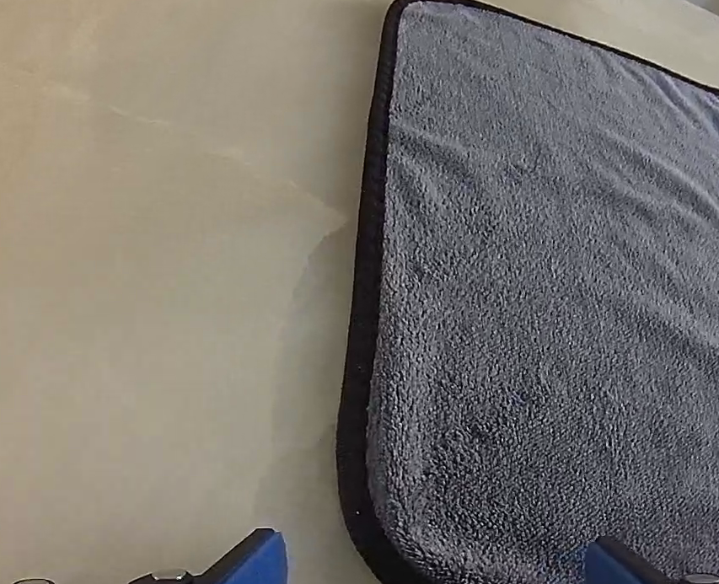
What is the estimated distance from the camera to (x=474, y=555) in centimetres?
16.2

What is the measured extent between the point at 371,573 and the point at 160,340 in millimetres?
97

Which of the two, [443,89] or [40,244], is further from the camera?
[443,89]

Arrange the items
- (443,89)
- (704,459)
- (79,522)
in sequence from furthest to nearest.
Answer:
(443,89) → (704,459) → (79,522)

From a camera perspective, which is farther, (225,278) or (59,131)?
(59,131)

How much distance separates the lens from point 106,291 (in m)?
0.20

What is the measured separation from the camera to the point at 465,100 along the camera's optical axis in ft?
1.02

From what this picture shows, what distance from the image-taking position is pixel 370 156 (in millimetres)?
267

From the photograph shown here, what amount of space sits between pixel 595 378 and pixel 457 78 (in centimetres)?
18.6

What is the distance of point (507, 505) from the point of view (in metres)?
0.17

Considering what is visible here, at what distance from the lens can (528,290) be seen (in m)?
0.23

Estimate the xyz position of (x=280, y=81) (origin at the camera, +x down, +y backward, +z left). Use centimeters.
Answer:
(-10.5, -30.0, 4.0)

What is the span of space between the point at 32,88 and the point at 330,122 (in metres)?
0.15

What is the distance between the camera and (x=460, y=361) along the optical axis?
205 mm

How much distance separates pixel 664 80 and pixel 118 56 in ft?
1.16

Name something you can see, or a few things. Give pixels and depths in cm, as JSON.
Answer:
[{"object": "pale glossy table", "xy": [53, 249], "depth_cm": 21.0}, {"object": "grey-blue plush towel", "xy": [610, 334], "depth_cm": 22.8}]

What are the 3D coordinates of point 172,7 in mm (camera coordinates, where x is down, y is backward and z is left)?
(-171, -336, 112)

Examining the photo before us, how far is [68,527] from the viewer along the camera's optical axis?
0.15m
